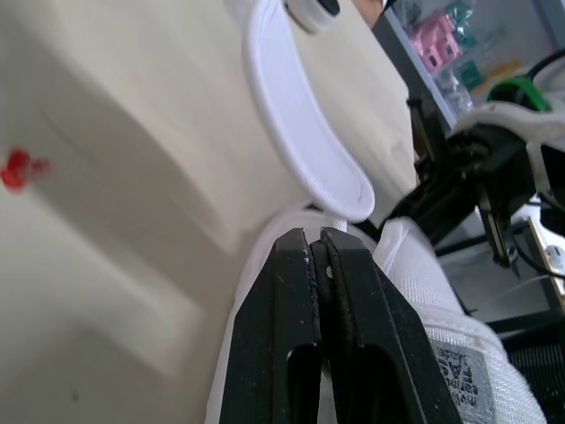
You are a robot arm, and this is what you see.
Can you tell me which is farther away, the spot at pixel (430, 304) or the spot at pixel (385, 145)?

When the spot at pixel (430, 304) and the spot at pixel (385, 145) are compared by camera distance, the farther is the spot at pixel (385, 145).

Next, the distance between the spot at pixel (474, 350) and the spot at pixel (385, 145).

As the crow flies, the spot at pixel (474, 350) to the spot at pixel (385, 145) is 30.8 cm.

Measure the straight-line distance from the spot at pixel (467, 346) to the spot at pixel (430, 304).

From the spot at pixel (467, 346) to the spot at pixel (430, 304) it is 2.2 cm.

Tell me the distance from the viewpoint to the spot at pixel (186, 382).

The range from the camera to the spot at pixel (186, 382) is 10.3 cm.

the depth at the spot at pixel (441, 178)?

The spot at pixel (441, 178) lies at roughly 20.8 cm from the camera.

